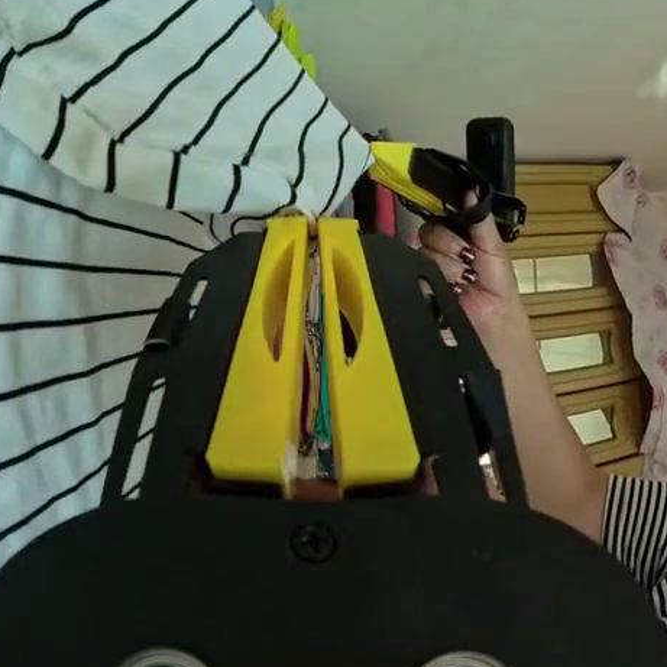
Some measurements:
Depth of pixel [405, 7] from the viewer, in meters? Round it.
1.14 m.
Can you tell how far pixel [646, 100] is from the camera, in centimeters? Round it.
162 cm.
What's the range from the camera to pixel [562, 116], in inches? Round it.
74 in.
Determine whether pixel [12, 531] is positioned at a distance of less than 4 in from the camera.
No.
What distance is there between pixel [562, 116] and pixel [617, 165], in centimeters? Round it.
79 cm.
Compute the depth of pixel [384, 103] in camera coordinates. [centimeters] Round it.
183 cm.
